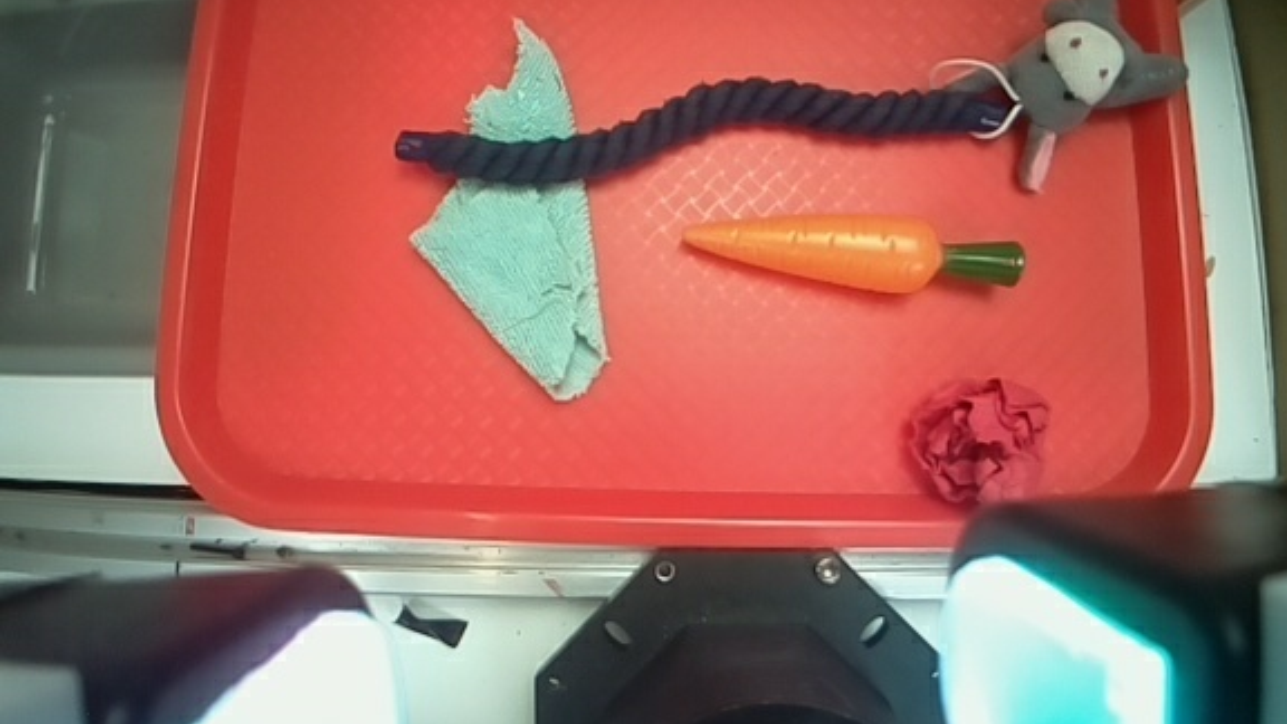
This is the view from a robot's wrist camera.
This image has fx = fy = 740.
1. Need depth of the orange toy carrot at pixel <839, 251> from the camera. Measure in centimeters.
27.6
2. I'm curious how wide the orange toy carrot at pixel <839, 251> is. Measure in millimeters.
28
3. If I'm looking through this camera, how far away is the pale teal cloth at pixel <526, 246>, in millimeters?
287
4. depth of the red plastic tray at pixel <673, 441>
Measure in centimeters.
28.6
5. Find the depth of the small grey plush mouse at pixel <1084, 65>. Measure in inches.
10.6
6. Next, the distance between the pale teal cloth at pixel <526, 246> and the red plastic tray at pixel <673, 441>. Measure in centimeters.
9.5
